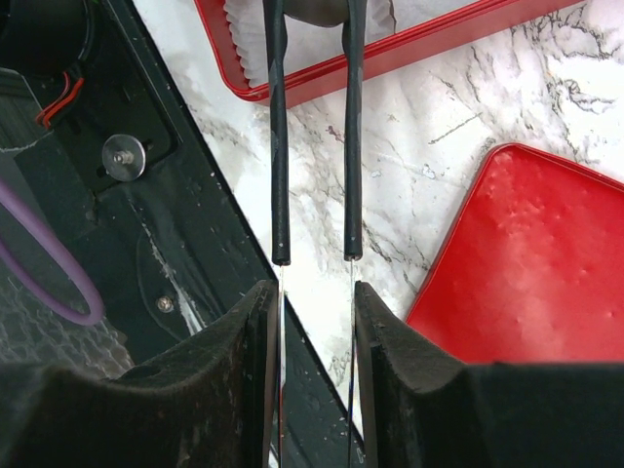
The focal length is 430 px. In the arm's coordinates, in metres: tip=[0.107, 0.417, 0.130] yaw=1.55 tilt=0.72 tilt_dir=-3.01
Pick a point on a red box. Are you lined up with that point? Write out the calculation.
Red box: pixel (468, 26)
Going straight down, the gripper lands at: (349, 236)
Gap right in the picture ~ 0.060 m
Gap up in the picture ~ 0.105 m
Picture right, in the arm's axes = (cos(yaw), sin(yaw)) = (cos(1.55), sin(1.55)) = (0.021, 1.000)
Picture up, in the arm's axes = (-sin(yaw), cos(yaw)) = (-1.000, 0.021)
Move = gap right * picture right + gap up * picture up = 0.060 * (0.021, 1.000) + 0.105 * (-1.000, 0.021) = (-0.104, 0.062) m
New position = tip + move = (0.107, 0.417) + (-0.104, 0.062) = (0.003, 0.479) m
Length of the move = sqrt((-0.104)**2 + 0.062**2) = 0.121 m
Lined up (within 0.02 m)? 0.121 >= 0.02, so no
